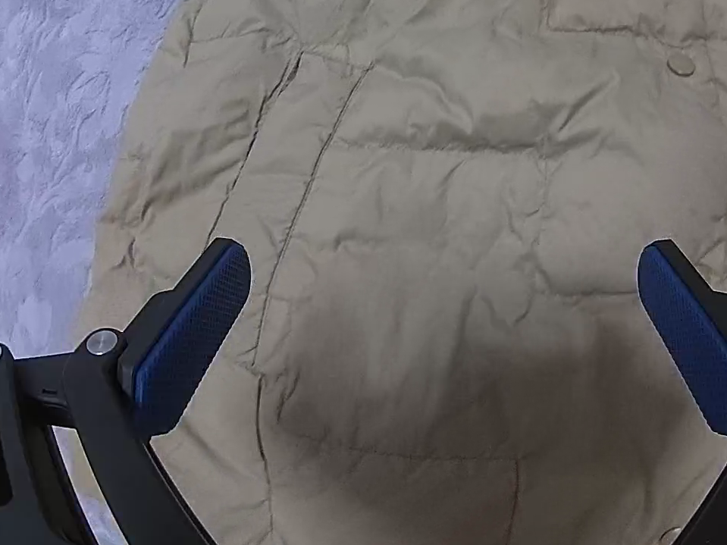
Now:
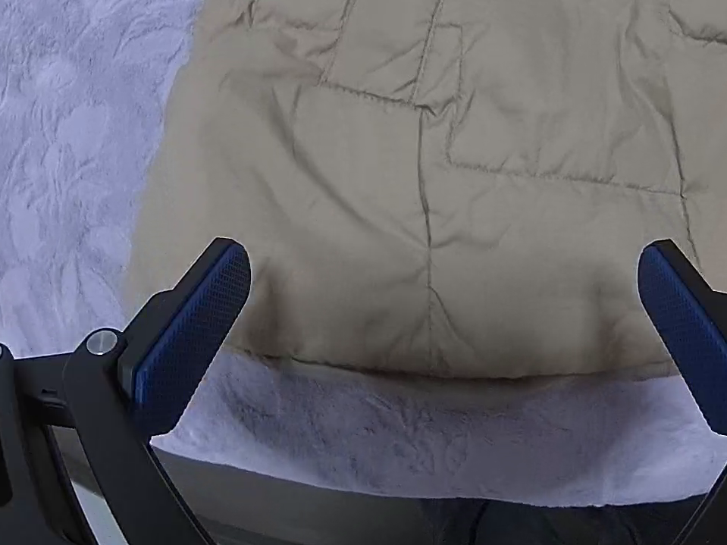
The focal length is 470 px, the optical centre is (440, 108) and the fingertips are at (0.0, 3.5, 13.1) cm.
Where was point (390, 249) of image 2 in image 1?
[239, 482]
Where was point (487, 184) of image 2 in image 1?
[312, 450]
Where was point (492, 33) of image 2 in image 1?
[322, 306]
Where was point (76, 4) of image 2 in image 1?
[15, 198]
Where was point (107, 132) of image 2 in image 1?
[50, 327]
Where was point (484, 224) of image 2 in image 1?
[309, 479]
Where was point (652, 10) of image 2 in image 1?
[514, 262]
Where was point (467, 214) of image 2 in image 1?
[295, 471]
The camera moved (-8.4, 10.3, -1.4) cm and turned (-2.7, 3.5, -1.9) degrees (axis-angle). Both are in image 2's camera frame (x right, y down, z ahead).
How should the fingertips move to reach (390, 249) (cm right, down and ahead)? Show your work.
Same point in image 1: (239, 482)
Lens distortion: too large to triangulate
Estimated depth ≈ 15.6 cm
Right of the camera = (x - centre x) × depth / focal length = (390 - 440) × 15.6 / 470 = -1.7 cm
Down from the camera = (y - centre y) × depth / focal length = (249 - 108) × 15.6 / 470 = 4.7 cm
From the fingertips = (right, down, depth) - fingertips = (-1.7, 4.7, 15.6) - (0.0, 3.5, 13.1) = (-1.7, 1.2, 2.5) cm
Between the fingers? no
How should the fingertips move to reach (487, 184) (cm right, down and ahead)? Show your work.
Same point in image 1: (312, 450)
Lens distortion: too large to triangulate
Estimated depth ≈ 16.8 cm
Right of the camera = (x - centre x) × depth / focal length = (487 - 440) × 16.8 / 470 = 1.7 cm
Down from the camera = (y - centre y) × depth / focal length = (184 - 108) × 16.8 / 470 = 2.7 cm
From the fingertips = (right, down, depth) - fingertips = (1.7, 2.7, 16.8) - (0.0, 3.5, 13.1) = (1.7, -0.8, 3.7) cm
Between the fingers? no
